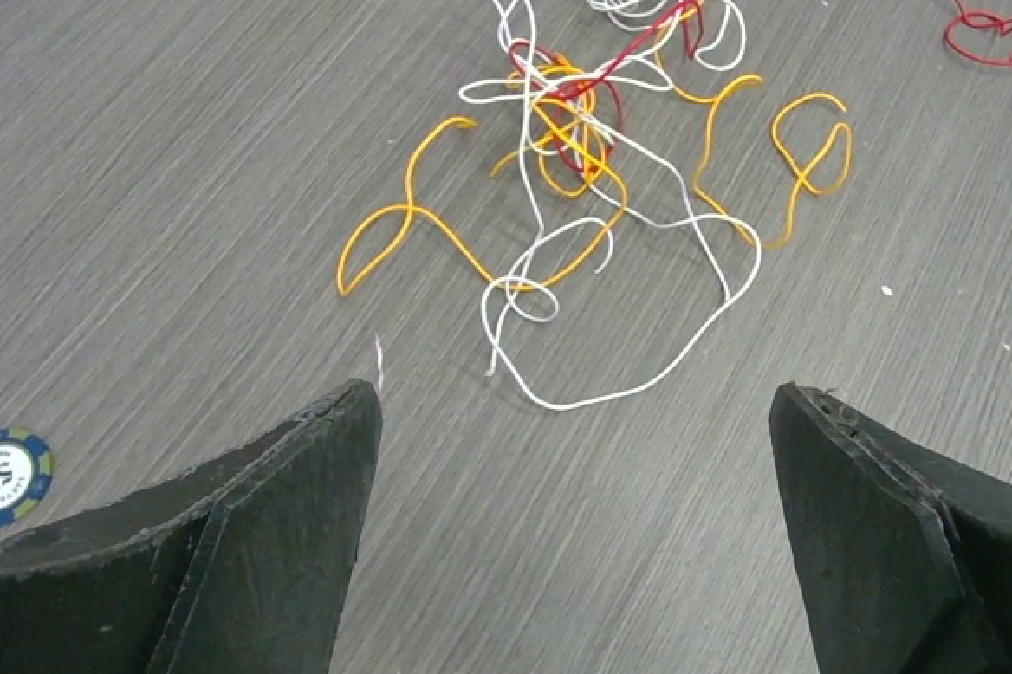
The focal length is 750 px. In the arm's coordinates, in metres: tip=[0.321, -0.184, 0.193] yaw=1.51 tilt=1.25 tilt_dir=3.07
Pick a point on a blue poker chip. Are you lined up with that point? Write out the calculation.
Blue poker chip: pixel (2, 470)
Where the gripper would land, going straight down: (575, 506)
Gap right in the image ≈ -0.237 m
Gap up in the image ≈ 0.012 m
Image right, in the arm's axes = (cos(yaw), sin(yaw)) = (cos(1.51), sin(1.51)) = (0.061, 0.998)
Image up, in the arm's axes = (-sin(yaw), cos(yaw)) = (-0.998, 0.061)
Move = gap right × image right + gap up × image up = -0.237 × (0.061, 0.998) + 0.012 × (-0.998, 0.061) = (-0.026, -0.236) m
Target = tip + move = (0.321, -0.184) + (-0.026, -0.236) = (0.295, -0.420) m
Length of the move = √((-0.026)² + (-0.236)²) = 0.237 m
Lined up (within 0.02 m)? 0.237 ≥ 0.02, so no
